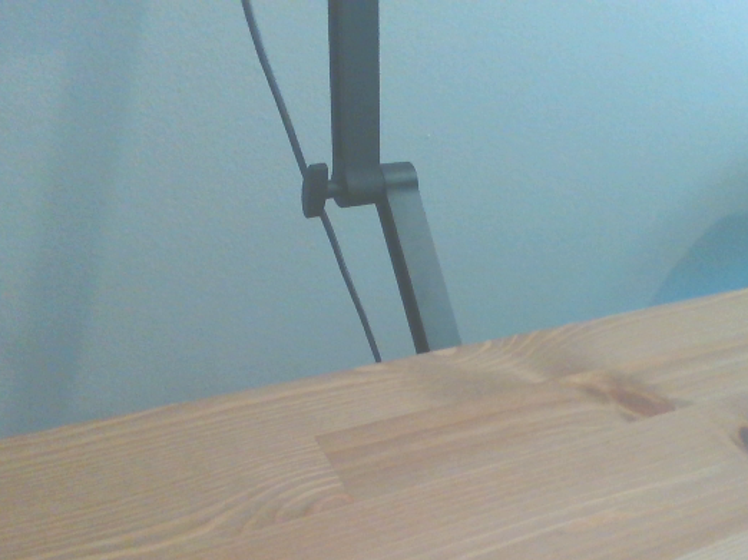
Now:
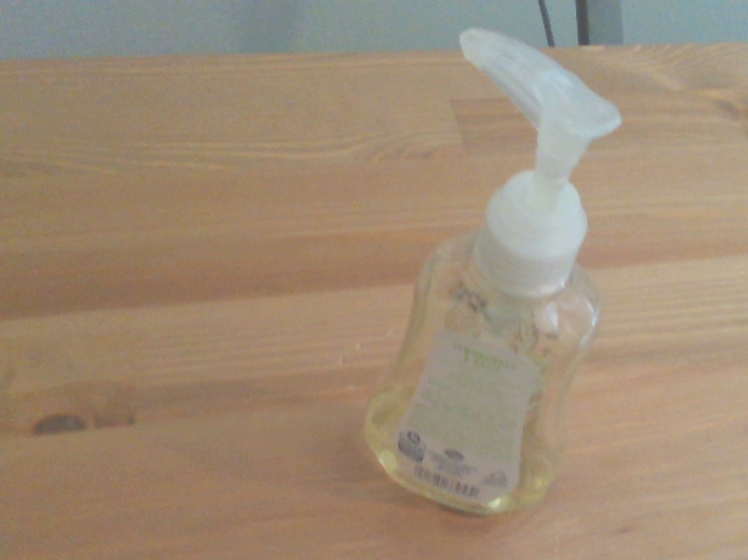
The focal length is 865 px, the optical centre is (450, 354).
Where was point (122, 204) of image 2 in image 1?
out of view
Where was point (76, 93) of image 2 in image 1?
out of view
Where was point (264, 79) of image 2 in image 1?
[85, 456]
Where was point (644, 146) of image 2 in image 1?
[532, 450]
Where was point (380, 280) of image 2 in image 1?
out of view
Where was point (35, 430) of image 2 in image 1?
out of view
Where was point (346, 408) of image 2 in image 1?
out of view
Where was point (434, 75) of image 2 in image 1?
[289, 411]
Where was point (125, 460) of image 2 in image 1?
out of view
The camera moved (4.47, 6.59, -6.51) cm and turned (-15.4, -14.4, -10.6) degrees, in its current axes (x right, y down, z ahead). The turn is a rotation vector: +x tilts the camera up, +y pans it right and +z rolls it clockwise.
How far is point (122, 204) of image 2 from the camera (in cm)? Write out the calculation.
Same point in image 1: out of view, so can't triangulate
Depth ≈ 40.7 cm
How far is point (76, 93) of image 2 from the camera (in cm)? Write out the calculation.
Same point in image 1: out of view, so can't triangulate
Depth ≈ 44.2 cm
